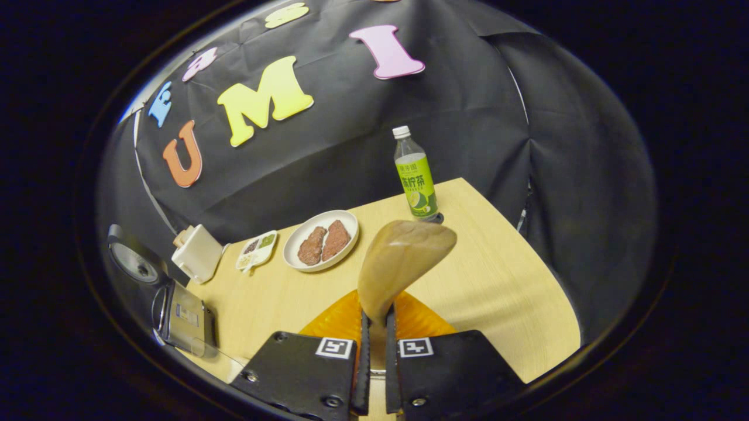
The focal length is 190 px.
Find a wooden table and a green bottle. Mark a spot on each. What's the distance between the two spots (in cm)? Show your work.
Wooden table: at (485, 280), depth ~ 22.3 cm
Green bottle: at (414, 175), depth ~ 31.6 cm
Difference across the image ~ 20.9 cm
Depth difference = 31.6 - 22.3 = 9.3 cm
Straight-line distance = sqrt(difference across the image**2 + depth difference**2) = sqrt(20.9**2 + 9.3**2) = 22.9 cm
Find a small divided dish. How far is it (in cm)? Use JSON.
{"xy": [256, 251], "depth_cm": 47.8}
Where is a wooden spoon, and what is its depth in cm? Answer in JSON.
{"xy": [398, 263], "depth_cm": 7.8}
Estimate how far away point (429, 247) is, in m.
0.074
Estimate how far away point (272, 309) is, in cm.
29.3
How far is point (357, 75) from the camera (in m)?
0.402
